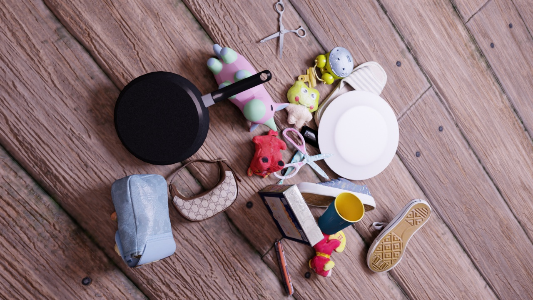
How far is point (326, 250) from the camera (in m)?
0.963
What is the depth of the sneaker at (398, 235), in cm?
106.5
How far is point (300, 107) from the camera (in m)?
0.974
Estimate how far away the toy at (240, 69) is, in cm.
90.7
